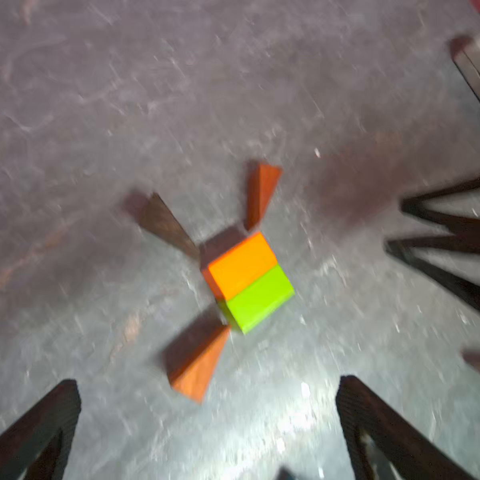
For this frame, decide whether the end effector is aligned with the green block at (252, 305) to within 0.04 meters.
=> nope
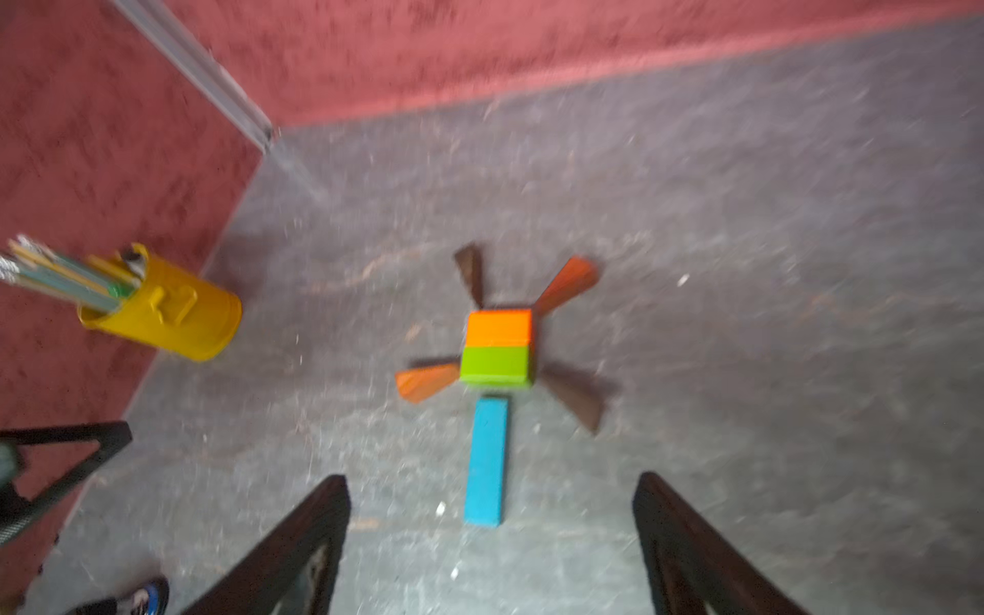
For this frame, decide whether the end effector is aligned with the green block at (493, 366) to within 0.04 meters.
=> nope
